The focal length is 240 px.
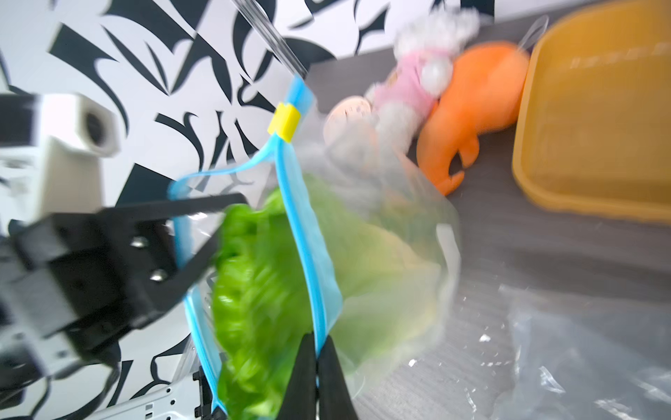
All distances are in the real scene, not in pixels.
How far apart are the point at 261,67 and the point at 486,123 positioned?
0.620 m

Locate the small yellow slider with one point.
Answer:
[283, 121]

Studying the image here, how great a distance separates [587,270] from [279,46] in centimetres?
81.5

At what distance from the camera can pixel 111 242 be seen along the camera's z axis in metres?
0.130

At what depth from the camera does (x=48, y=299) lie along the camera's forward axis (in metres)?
0.105

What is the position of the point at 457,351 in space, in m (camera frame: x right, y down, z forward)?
(0.191, 0.183, 0.331)

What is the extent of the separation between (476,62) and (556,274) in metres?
0.286

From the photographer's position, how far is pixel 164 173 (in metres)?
0.569

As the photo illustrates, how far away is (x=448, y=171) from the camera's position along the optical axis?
1.251 feet

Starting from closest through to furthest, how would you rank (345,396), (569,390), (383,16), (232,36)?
(345,396) < (569,390) < (383,16) < (232,36)

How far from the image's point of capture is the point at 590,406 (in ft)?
0.829

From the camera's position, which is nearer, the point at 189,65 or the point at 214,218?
the point at 214,218

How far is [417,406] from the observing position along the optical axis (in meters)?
0.340

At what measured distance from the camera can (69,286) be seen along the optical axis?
0.109 m

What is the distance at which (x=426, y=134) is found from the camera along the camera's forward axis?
0.389 metres

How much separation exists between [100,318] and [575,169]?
499 millimetres

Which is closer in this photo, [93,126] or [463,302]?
[93,126]

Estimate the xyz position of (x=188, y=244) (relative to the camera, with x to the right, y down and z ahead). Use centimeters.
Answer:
(-8.8, 2.0, 15.4)
